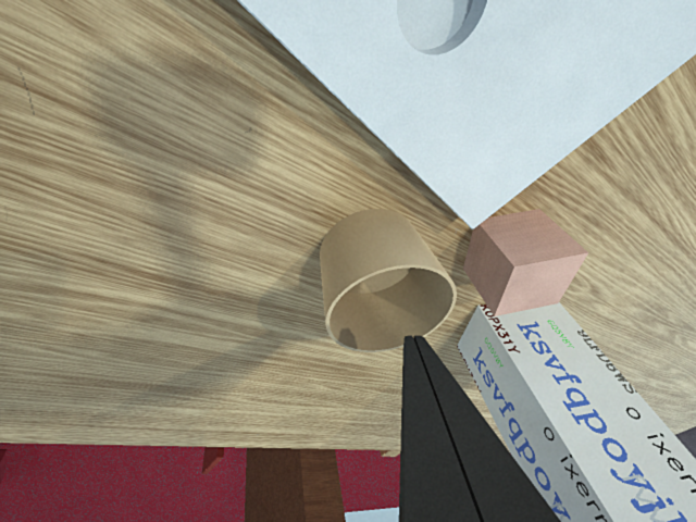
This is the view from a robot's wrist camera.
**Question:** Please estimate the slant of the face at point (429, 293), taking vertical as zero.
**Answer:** around 4°

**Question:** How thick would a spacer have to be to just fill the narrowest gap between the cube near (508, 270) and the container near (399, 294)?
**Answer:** around 0.028 m

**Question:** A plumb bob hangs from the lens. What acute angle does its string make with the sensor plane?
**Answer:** around 46°

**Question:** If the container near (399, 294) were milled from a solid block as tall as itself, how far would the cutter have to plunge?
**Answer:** around 0.033 m

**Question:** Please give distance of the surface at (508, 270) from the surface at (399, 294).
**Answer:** around 0.052 m

